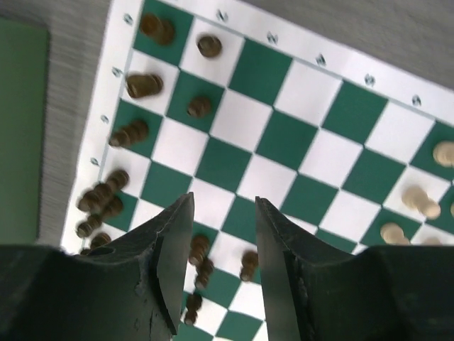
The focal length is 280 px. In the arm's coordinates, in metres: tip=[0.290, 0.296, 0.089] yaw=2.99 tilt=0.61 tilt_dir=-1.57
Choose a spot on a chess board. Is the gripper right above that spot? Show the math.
Chess board: at (317, 128)
Where the gripper would land: (234, 168)
Offset right in the picture ≈ 0.061 m
Offset up in the picture ≈ 0.033 m
Picture right, in the arm's axes = (cos(yaw), sin(yaw)) = (cos(2.99), sin(2.99)) = (-0.989, 0.151)
Picture up, in the arm's axes = (-sin(yaw), cos(yaw)) = (-0.151, -0.989)
Move = offset right × picture right + offset up × picture up = 0.061 × (-0.989, 0.151) + 0.033 × (-0.151, -0.989) = (-0.065, -0.023) m
New position = tip + move = (0.290, 0.296) + (-0.065, -0.023) = (0.225, 0.273) m
Length of the move = √((-0.065)² + (-0.023)²) = 0.069 m
Lined up (within 0.02 m)? 0.069 ≥ 0.02, so no
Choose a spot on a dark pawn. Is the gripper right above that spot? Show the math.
Dark pawn: at (194, 298)
Where the gripper would land: (234, 168)
Offset right in the picture ≈ -0.036 m
Offset up in the picture ≈ -0.126 m
Picture right, in the arm's axes = (cos(yaw), sin(yaw)) = (cos(2.99), sin(2.99)) = (-0.989, 0.151)
Picture up, in the arm's axes = (-sin(yaw), cos(yaw)) = (-0.151, -0.989)
Move = offset right × picture right + offset up × picture up = -0.036 × (-0.989, 0.151) + (-0.126) × (-0.151, -0.989) = (0.055, 0.119) m
New position = tip + move = (0.290, 0.296) + (0.055, 0.119) = (0.345, 0.415) m
Length of the move = √(0.055² + 0.119²) = 0.131 m
Lined up (within 0.02 m)? 0.131 ≥ 0.02, so no
